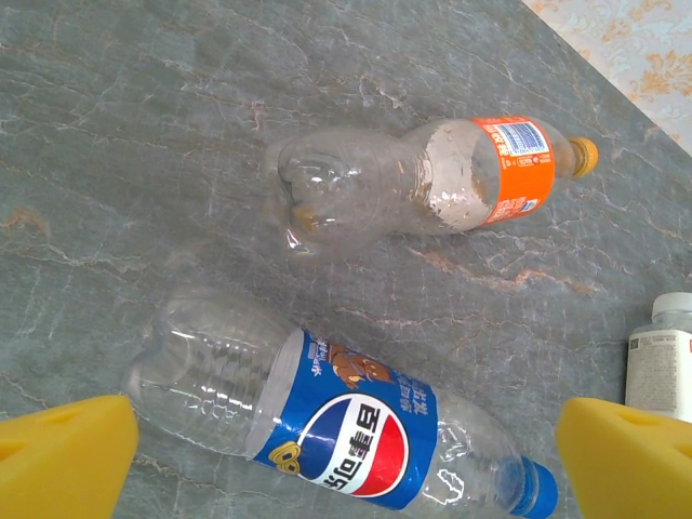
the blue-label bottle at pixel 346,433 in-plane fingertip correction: 0 cm right and 8 cm down
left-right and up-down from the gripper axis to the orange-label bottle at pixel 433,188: 5 cm right and 1 cm up
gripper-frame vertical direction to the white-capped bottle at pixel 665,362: down
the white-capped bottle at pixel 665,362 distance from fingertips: 32 cm
